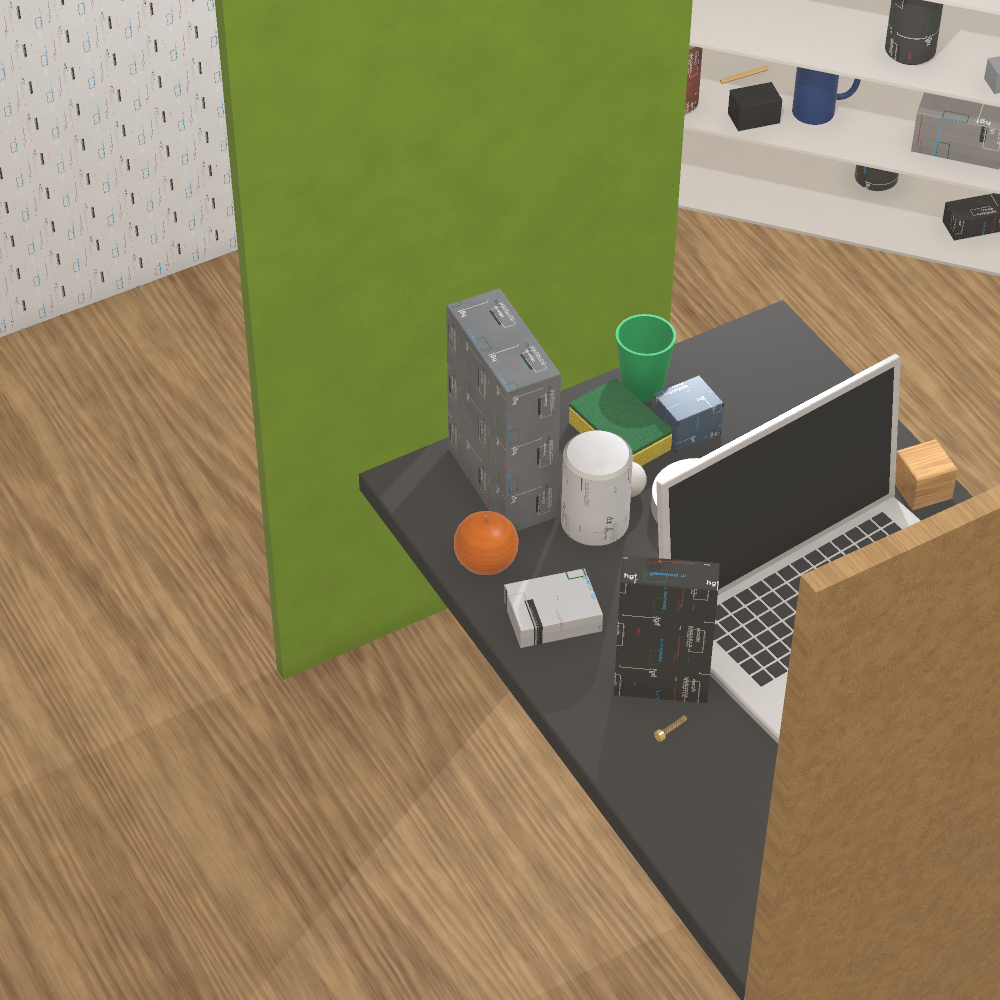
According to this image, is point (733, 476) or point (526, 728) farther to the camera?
point (526, 728)

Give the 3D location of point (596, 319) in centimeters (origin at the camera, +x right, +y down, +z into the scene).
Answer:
(12.3, -23.0, 331.4)

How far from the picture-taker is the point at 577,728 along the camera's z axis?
2.637m

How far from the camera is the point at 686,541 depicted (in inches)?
104.76

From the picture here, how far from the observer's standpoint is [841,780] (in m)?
2.188

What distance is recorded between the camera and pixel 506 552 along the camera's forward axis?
2.742m

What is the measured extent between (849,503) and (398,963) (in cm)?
83.6

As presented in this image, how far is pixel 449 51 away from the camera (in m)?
2.875

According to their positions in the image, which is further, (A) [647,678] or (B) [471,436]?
(B) [471,436]

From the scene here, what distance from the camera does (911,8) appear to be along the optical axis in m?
3.776

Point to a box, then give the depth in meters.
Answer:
(553, 608), 2.708 meters

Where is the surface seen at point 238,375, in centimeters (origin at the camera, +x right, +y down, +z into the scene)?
(-38.9, -18.5, 386.4)

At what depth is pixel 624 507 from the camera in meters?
2.780

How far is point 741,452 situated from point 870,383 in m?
0.174

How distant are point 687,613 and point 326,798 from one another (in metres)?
0.916

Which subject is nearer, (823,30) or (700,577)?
(700,577)

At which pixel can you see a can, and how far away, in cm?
[596,487], 273.5 cm

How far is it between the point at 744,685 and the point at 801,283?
146.0 cm

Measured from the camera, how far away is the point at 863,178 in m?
4.135
